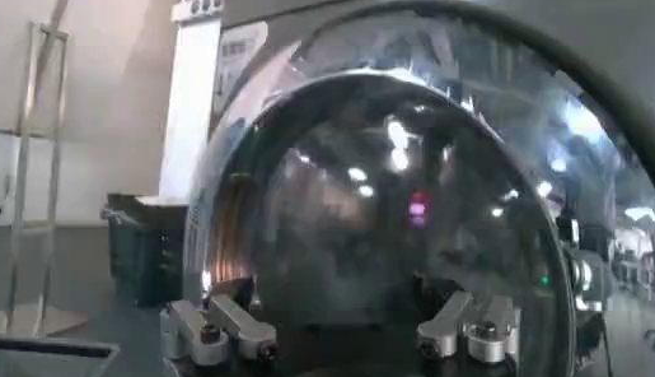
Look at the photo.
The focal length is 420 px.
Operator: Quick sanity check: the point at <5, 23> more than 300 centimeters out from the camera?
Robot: no
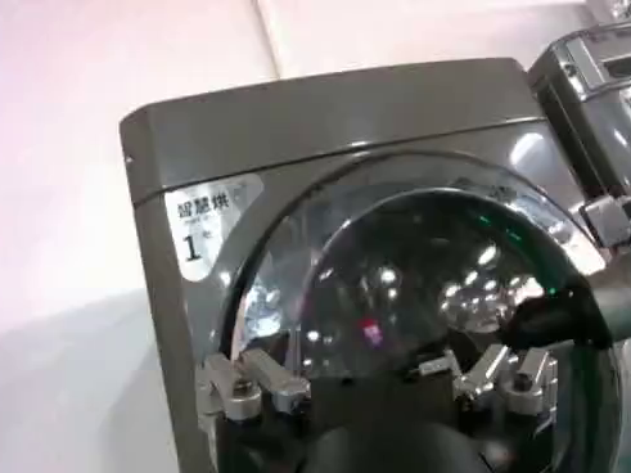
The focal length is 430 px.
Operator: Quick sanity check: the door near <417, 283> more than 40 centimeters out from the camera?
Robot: yes
